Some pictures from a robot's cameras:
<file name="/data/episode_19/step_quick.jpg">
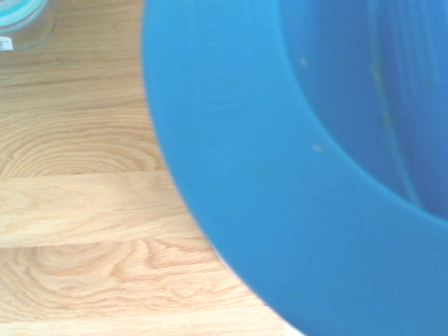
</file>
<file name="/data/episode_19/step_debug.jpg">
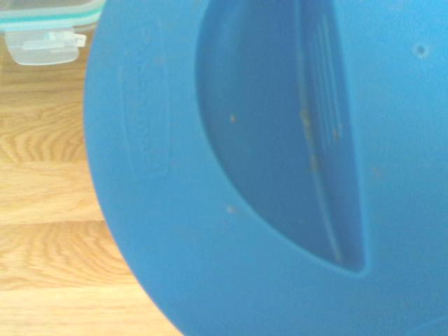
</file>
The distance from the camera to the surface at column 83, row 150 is 35.8 centimeters.
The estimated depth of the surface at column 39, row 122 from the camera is 36.1 centimeters.
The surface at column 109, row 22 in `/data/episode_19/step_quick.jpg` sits 34.7 centimeters from the camera.
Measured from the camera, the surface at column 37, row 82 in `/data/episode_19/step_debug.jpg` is 36.9 centimeters away.
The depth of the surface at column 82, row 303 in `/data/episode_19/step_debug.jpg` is 33.1 centimeters.
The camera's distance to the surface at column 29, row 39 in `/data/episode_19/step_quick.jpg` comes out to 33.7 centimeters.
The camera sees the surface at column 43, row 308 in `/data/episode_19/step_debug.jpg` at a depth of 32.9 centimeters.
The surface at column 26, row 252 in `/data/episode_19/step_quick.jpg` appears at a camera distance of 30.8 centimeters.
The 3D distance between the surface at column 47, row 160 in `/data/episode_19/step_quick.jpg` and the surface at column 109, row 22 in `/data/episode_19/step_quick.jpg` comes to 12.1 centimeters.
